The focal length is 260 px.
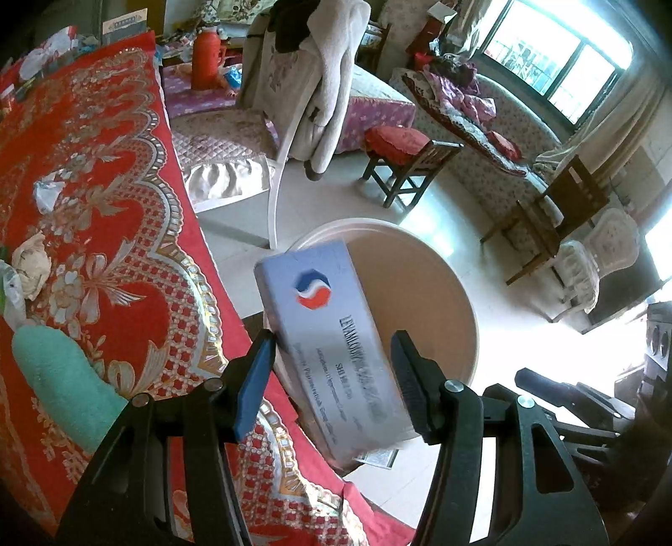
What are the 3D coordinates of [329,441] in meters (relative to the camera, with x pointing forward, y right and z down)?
(0.101, -0.001, 0.077)

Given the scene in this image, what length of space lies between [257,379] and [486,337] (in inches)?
55.32

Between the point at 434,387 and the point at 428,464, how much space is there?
1.09m

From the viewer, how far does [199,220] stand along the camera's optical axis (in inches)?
40.82

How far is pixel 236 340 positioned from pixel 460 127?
2177 mm

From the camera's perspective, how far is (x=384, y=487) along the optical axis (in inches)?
28.31

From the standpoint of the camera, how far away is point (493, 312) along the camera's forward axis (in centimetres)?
127.1

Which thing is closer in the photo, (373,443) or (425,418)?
(425,418)

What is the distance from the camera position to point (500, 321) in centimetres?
125.4

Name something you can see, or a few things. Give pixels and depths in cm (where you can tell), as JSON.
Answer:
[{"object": "tablet box", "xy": [332, 345], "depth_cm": 11.2}, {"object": "table", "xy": [105, 210]}]

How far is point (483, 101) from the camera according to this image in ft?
5.46

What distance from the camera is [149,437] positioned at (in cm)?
4.9

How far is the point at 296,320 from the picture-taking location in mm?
111

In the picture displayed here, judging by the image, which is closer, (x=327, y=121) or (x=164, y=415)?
(x=164, y=415)

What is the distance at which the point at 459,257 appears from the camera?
1.39 metres

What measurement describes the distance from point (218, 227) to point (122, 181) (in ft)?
2.96

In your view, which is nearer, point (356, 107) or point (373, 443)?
point (373, 443)

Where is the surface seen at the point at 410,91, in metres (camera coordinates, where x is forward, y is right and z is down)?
(1.820, 0.693, -1.639)
